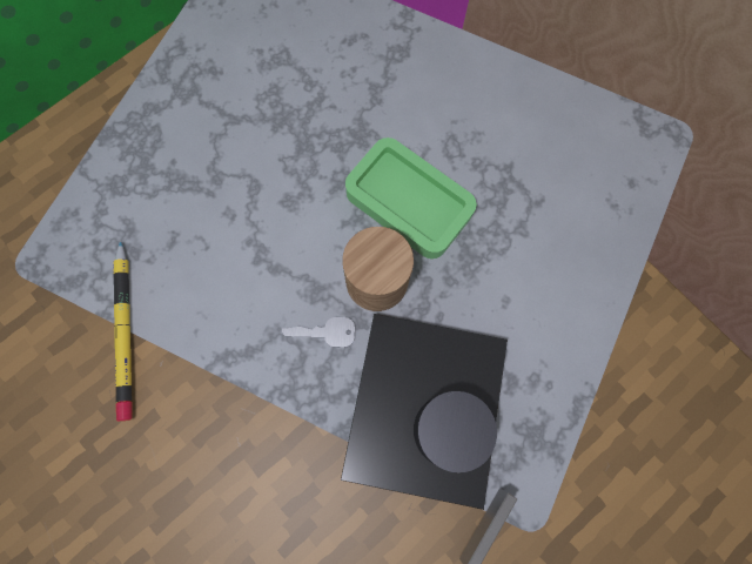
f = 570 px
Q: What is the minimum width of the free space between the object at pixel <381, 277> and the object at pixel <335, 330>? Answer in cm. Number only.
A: 1.3
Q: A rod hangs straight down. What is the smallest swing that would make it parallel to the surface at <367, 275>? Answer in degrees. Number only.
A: 90
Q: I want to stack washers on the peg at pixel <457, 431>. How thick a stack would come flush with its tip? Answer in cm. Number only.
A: 4.2
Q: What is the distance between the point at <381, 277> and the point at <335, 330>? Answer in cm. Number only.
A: 6.9
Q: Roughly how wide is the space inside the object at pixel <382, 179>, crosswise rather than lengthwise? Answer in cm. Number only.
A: 4.2
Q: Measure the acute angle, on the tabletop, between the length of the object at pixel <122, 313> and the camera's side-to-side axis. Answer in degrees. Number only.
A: 83
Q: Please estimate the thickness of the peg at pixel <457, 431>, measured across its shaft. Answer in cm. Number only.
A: 5.0
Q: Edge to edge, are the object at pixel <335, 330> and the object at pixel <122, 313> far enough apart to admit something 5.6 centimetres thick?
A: yes
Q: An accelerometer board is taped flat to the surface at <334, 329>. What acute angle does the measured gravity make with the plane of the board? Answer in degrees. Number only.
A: 90
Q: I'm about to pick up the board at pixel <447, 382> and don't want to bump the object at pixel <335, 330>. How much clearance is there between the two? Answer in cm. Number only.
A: 1.1
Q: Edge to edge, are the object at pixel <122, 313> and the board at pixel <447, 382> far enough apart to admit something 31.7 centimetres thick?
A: no
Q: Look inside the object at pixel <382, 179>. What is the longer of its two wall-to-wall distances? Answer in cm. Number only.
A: 7.9
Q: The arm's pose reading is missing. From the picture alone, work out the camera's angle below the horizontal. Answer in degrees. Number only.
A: 76
